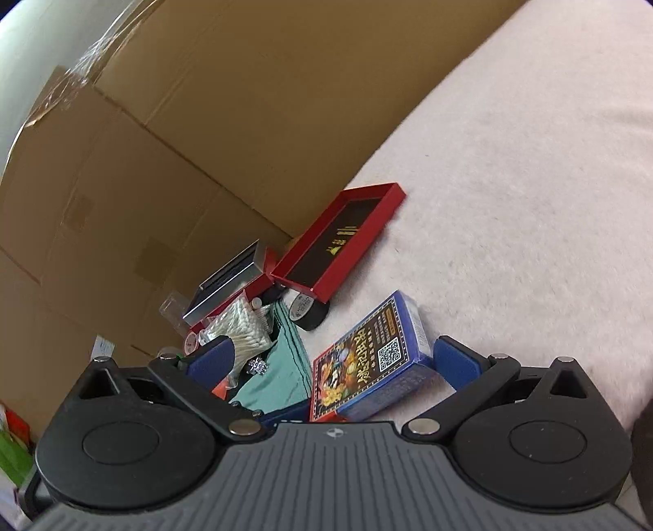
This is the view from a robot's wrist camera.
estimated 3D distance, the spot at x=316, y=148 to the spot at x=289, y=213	10.6 cm
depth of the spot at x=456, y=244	24.4 cm
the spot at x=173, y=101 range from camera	34.5 cm
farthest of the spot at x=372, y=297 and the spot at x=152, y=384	the spot at x=372, y=297
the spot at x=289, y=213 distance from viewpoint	45.8 cm
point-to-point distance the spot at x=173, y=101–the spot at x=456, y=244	40.9 cm
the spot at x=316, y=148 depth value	43.0 cm
